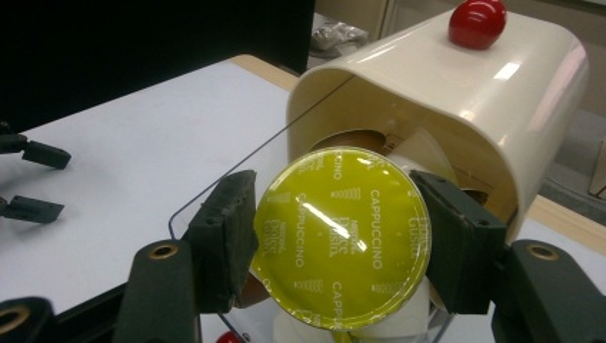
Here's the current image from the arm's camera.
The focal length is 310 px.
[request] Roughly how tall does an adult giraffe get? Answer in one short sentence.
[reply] An adult giraffe is usually about 4.5 to 5.5 metres tall.
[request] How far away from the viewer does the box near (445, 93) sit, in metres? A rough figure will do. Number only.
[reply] 0.12
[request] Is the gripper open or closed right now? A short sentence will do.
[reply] The gripper is closed around a yellow-green capsule.
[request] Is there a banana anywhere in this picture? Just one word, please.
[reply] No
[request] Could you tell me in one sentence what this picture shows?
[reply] A dark robotic gripper holds a yellow-green cappuccino capsule in front of a cream-coloured container with a red knob, on a white table.
